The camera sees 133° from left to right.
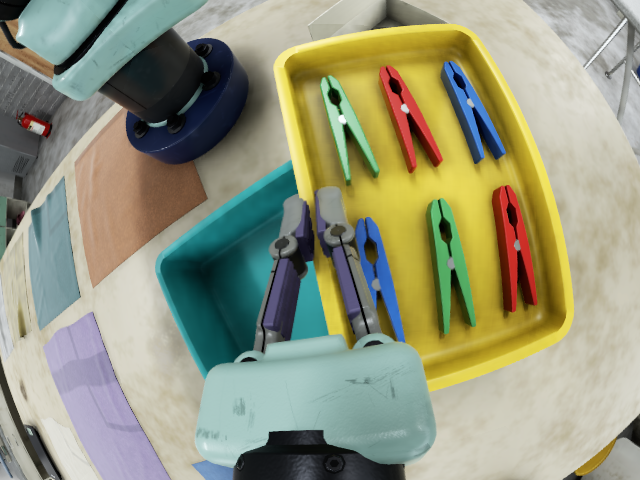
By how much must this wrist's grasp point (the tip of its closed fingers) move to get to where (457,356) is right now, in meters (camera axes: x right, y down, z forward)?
(0.078, 0.073, 0.000)

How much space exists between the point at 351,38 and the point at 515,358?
205 millimetres

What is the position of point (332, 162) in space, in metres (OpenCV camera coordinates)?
(0.007, -0.045, 0.154)

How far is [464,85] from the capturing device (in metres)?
0.14

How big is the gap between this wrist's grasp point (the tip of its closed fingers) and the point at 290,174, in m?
0.09

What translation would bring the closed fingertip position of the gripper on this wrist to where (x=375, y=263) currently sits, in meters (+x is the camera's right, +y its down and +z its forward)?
(0.030, 0.021, 0.005)

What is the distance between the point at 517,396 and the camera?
0.671 ft

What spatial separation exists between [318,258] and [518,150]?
133 mm

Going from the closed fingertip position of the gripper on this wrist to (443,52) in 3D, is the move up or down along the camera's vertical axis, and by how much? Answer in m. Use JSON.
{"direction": "up", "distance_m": 0.124}

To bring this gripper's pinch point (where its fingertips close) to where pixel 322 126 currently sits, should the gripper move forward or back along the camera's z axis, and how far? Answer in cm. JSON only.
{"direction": "forward", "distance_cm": 2.8}

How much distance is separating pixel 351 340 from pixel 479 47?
7.79 inches

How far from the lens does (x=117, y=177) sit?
0.33 metres

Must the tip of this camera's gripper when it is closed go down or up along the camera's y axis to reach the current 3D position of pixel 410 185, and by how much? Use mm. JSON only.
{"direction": "up", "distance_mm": 22}

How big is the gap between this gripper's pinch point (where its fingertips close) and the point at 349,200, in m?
0.03

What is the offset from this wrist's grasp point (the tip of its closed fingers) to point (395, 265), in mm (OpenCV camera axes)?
(43, 23, 15)

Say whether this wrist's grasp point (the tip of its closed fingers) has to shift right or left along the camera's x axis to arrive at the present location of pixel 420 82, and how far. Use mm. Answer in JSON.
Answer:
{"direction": "right", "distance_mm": 68}

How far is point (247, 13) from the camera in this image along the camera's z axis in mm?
314

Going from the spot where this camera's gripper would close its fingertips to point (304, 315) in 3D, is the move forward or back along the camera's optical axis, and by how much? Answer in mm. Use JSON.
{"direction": "forward", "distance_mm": 124}

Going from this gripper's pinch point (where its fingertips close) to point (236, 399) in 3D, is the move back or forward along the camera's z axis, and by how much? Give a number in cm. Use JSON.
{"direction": "back", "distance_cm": 7.7}

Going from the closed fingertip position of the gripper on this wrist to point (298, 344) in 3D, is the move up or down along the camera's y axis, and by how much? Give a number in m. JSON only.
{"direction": "down", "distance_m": 0.035}
